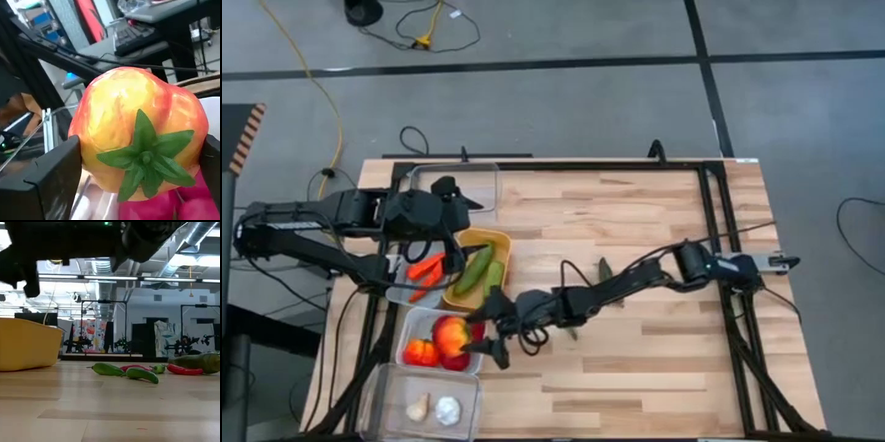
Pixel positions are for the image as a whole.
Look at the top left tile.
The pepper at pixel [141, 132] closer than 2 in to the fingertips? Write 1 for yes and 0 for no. 1
